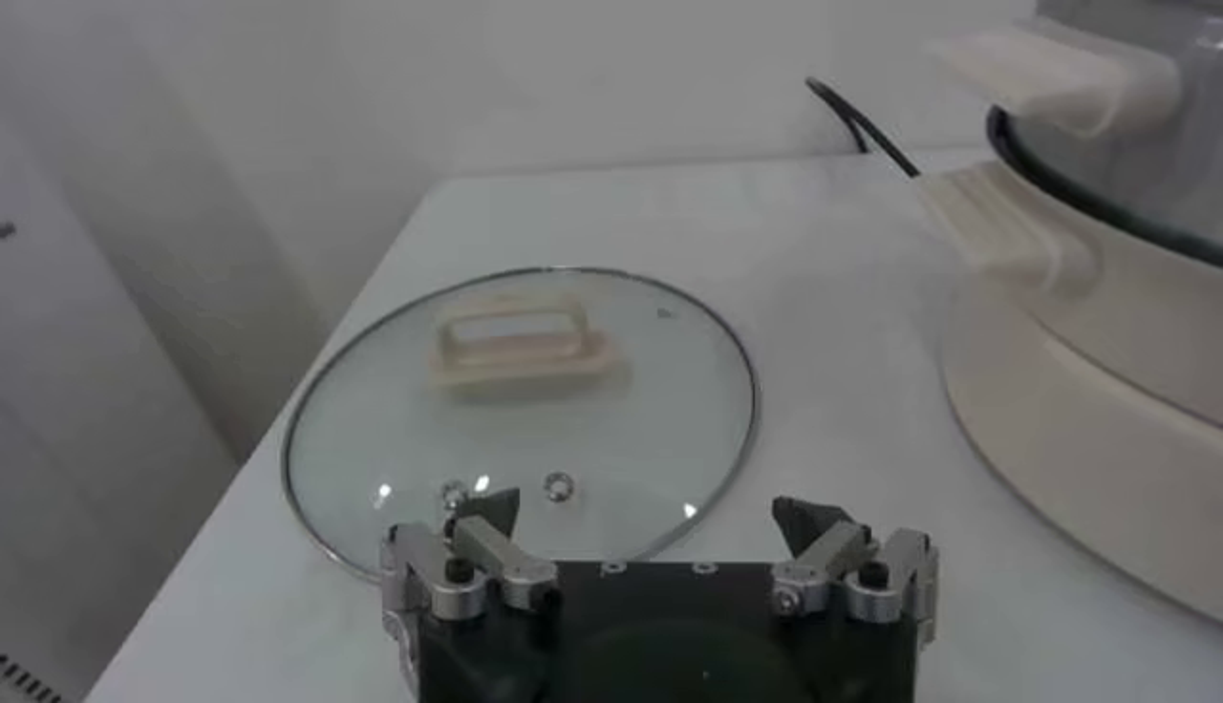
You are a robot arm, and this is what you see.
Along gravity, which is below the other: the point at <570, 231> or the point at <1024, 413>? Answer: The point at <570, 231>.
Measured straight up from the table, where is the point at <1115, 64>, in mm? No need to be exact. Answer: About 196 millimetres.
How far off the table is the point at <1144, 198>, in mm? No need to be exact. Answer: About 156 millimetres.
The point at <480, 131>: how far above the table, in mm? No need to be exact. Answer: About 46 millimetres.
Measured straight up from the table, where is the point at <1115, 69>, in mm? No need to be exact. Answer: About 195 millimetres.
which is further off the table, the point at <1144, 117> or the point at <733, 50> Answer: The point at <1144, 117>.
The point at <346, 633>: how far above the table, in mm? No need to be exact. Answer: About 0 millimetres.
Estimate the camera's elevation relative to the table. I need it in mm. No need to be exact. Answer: About 259 millimetres.
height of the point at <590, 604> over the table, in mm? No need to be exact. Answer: About 145 millimetres.
